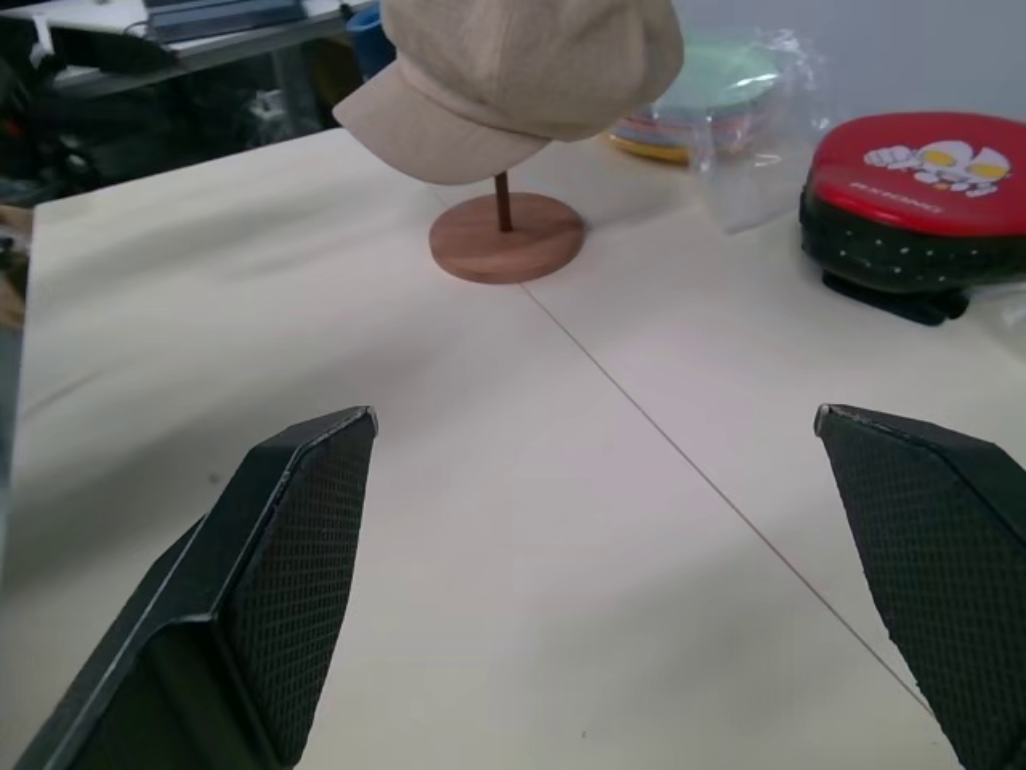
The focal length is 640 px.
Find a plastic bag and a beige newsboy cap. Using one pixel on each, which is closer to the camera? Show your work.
Plastic bag: pixel (746, 113), depth ≈ 61.7 cm
Beige newsboy cap: pixel (492, 79), depth ≈ 39.2 cm
Compare the depths: 39.2 < 61.7
Closer to the camera: beige newsboy cap
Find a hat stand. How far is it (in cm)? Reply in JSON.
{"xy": [492, 239], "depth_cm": 56.8}
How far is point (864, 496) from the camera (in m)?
0.091
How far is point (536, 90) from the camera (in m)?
0.397
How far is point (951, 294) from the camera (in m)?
0.467
